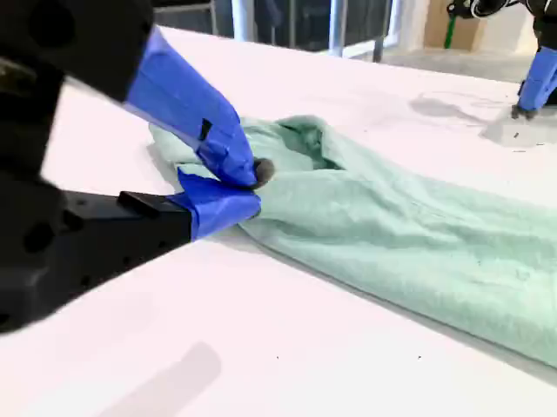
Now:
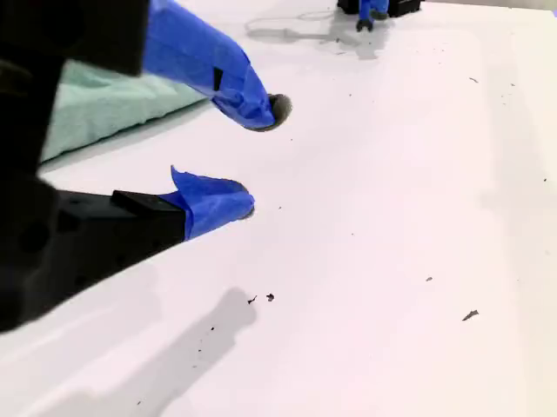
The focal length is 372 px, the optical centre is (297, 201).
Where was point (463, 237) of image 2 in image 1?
out of view
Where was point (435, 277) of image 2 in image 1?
out of view
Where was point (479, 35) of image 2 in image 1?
out of view
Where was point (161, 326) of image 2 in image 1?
out of view
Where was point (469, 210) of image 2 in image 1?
out of view
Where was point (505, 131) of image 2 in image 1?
out of view
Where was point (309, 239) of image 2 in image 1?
[459, 406]
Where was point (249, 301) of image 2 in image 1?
out of view
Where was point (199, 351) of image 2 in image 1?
out of view
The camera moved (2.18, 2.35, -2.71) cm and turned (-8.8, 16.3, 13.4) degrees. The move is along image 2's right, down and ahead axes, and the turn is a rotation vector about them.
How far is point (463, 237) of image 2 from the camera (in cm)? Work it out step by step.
Match in image 1: out of view, so can't triangulate
Depth ≈ 17.4 cm
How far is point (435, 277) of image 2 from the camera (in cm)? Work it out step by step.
Match in image 1: out of view, so can't triangulate
Depth ≈ 15.6 cm
